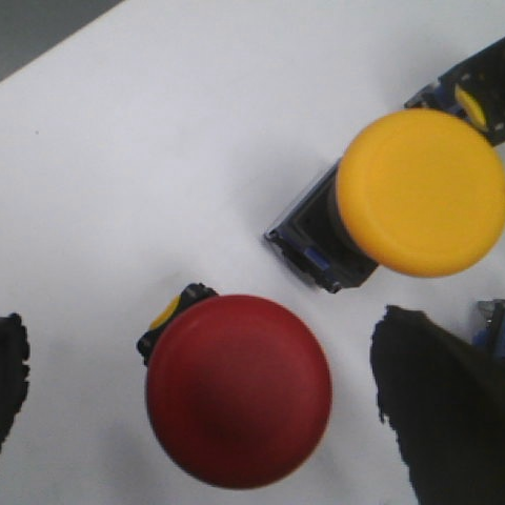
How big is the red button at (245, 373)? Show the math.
True size ≈ 3.8 cm
Edges: (166, 453), (300, 319)
Size in the image = √((300 − 166)² + (453 − 319)²) = 190 px
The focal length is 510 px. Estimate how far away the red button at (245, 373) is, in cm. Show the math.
Depth = focal length × true size ÷ size in the image = 510 × 3.8 ÷ 190 = 10.2 cm
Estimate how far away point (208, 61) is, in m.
0.192
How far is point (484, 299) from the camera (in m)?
0.190
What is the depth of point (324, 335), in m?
0.182
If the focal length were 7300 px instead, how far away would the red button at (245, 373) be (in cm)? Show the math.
Depth = focal length × true size ÷ size in the image = 7300 × 3.8 ÷ 190 = 146.0 cm
